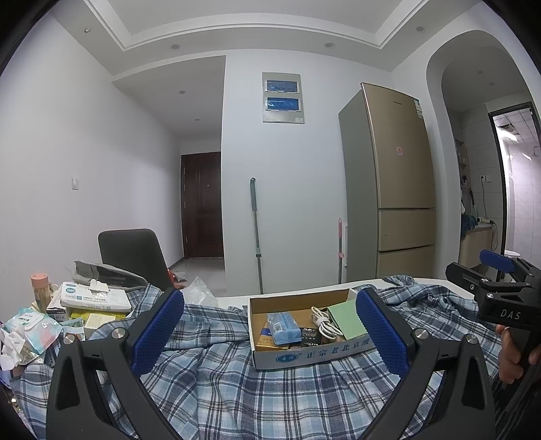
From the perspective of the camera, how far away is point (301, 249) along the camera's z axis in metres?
1.537

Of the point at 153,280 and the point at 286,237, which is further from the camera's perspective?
the point at 286,237

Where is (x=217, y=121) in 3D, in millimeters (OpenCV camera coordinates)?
(-876, -1792, 3062)

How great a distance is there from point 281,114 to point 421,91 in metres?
1.334

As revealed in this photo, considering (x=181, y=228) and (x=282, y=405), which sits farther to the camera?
(x=181, y=228)

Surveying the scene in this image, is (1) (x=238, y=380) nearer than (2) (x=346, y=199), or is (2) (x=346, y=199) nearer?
(1) (x=238, y=380)

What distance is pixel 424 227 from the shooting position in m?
1.091

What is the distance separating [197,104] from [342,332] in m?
2.994

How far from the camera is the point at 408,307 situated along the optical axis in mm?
376

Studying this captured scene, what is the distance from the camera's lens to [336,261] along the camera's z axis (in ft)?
5.132

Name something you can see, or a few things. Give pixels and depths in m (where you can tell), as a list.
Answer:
- green card (345, 320): 0.319 m
- white cable (323, 323)
- cardboard box (304, 355): 0.254 m
- plaid shirt (237, 382): 0.215 m

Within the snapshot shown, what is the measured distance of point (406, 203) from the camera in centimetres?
106.3

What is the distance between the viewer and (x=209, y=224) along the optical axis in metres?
4.049

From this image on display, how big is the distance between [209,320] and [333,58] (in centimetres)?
223.9

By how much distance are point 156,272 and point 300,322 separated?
80.5 centimetres

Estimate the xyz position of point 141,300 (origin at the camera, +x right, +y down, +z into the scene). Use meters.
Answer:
(-0.299, 0.166, 0.395)

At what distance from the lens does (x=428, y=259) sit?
1.116 meters

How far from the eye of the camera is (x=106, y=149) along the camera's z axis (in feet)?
4.931
